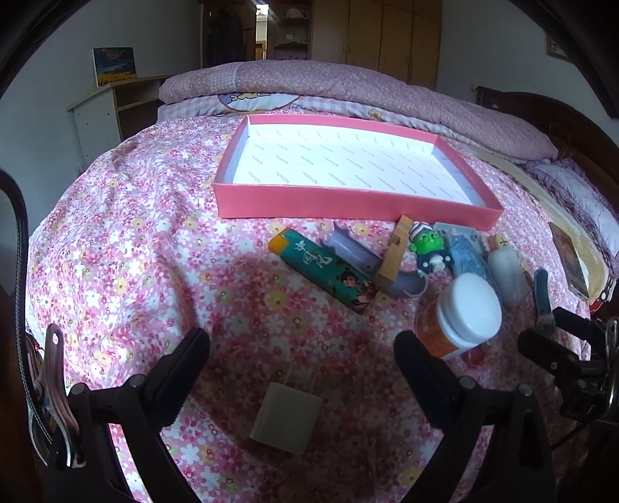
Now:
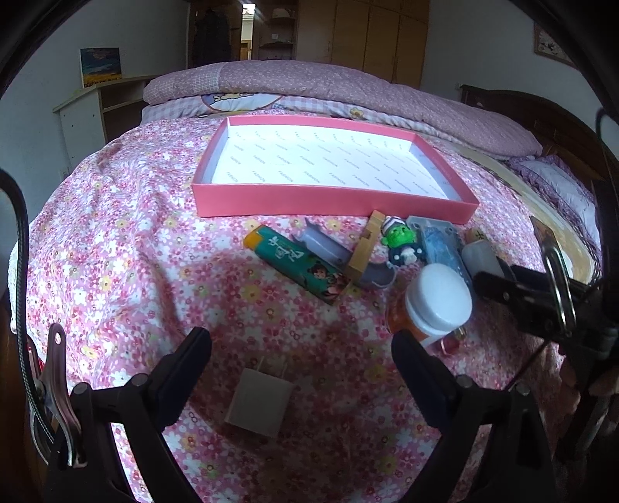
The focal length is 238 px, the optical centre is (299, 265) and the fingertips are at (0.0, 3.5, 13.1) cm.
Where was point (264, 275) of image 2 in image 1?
[291, 281]
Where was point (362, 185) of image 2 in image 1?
[388, 188]
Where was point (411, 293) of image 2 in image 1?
[444, 303]
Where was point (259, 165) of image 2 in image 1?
[282, 165]
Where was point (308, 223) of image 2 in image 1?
[336, 227]
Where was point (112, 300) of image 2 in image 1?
[127, 304]
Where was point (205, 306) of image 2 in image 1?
[228, 313]
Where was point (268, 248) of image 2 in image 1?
[295, 253]
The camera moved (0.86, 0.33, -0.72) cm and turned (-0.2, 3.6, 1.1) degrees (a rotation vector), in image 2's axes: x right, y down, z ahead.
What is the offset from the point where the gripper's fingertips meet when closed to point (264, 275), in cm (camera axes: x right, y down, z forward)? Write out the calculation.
In image 1: (291, 281)
Lens distortion: small
Without the rotation = (291, 281) rotated by (0.2, -3.6, -1.1) degrees = (276, 281)
Shift in x = 276 − 264 = 12 px
Pixels from centre = 276 − 299 = -23 px
Depth = (focal length × move right − pixels from centre × move ahead) ÷ shift = (238 × 0.86 − (-23) × (-0.72)) ÷ 12 = (204.68 − 16.56) ÷ 12 = 188.12 ÷ 12 = 15.7 cm
Right of the camera = (x − centre x) × depth ÷ focal length = (264 − 299) × 15.7 ÷ 238 = -2.3 cm
Down from the camera = (y − centre y) × depth ÷ focal length = (275 − 265) × 15.7 ÷ 238 = 0.7 cm
Offset = (right, down, depth) − fingertips = (-2.3, 0.7, 15.7) − (0.0, 3.5, 13.1) = (-2.3, -2.8, 2.6) cm
If I closed now, would that point be between the fingertips? no
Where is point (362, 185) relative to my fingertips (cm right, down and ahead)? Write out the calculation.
In image 1: (388, 188)
Lens distortion: small
Without the rotation = (388, 188) rotated by (0.2, -3.6, -1.1) degrees = (370, 187)
Shift in x = 370 − 362 = 8 px, too small to triangulate
Estimated depth ≈ 23.1 cm
Right of the camera ≈ 6.5 cm
Down from the camera ≈ -8.3 cm
Offset = (right, down, depth) − fingertips = (6.5, -8.3, 23.1) − (0.0, 3.5, 13.1) = (6.5, -11.8, 10.0) cm
If I closed now, would that point be between the fingertips? no
